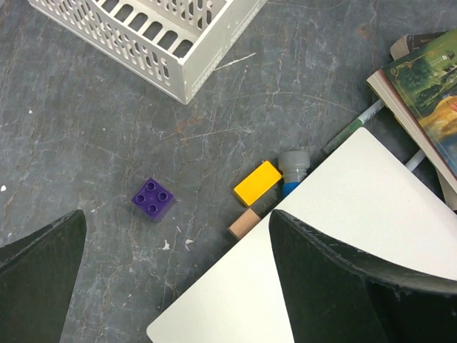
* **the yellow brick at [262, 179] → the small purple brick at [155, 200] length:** 12 cm.
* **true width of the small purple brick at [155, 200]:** 4 cm.
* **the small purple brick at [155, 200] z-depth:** 32 cm.
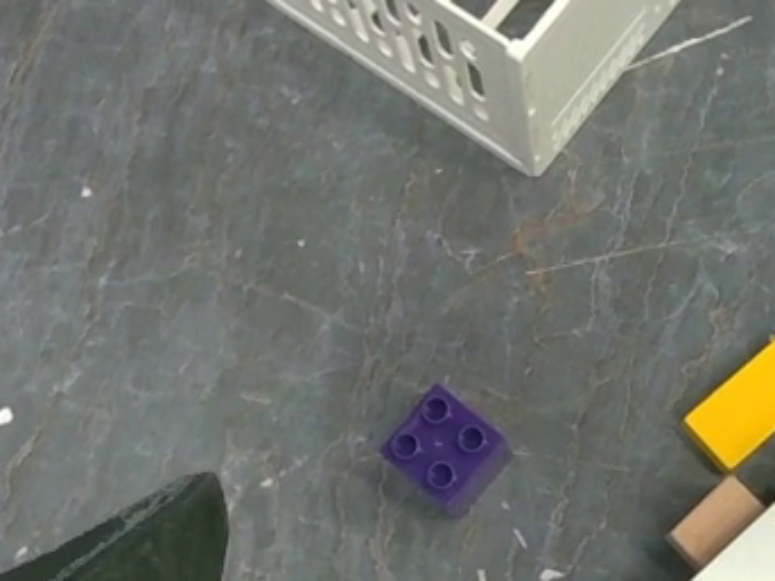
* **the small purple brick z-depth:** 33 cm.
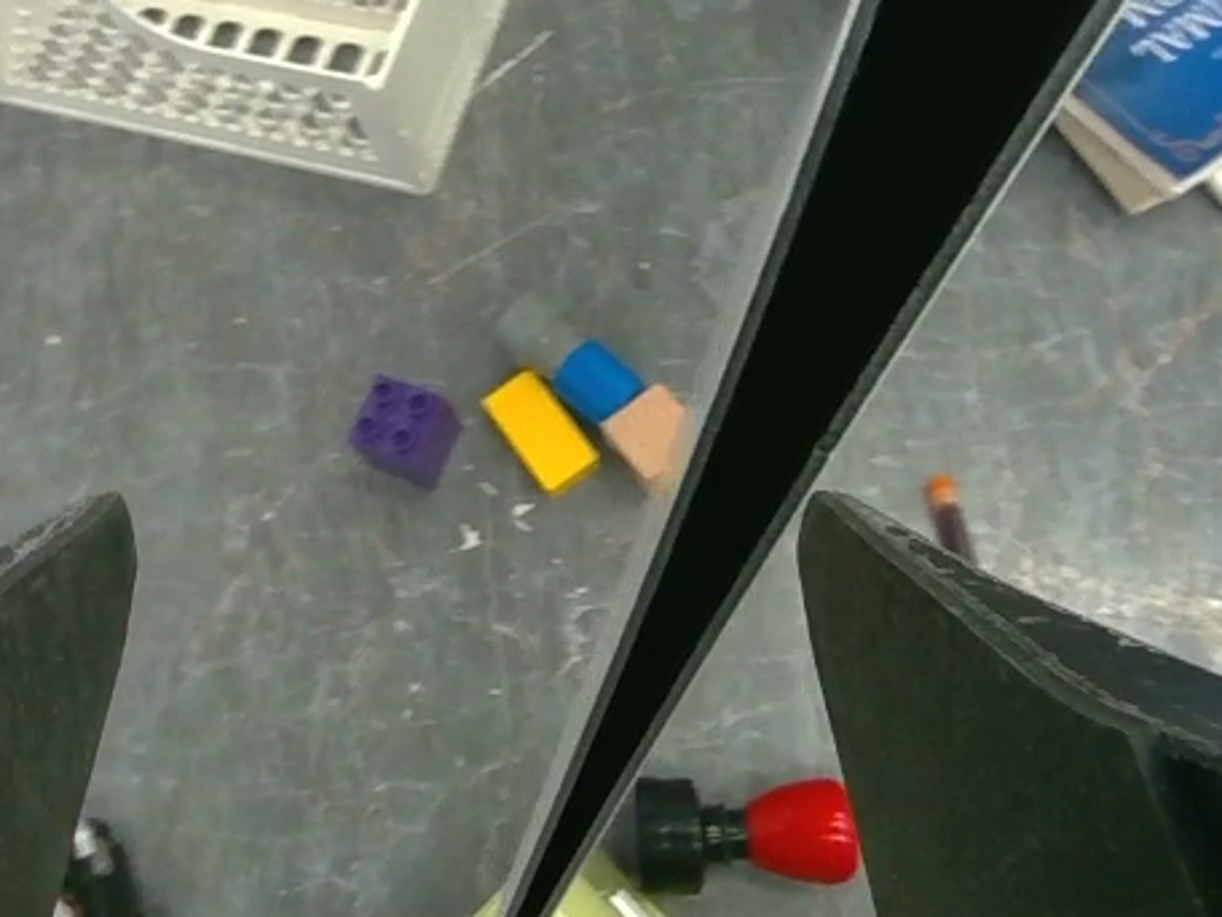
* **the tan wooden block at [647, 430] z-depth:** 46 cm.
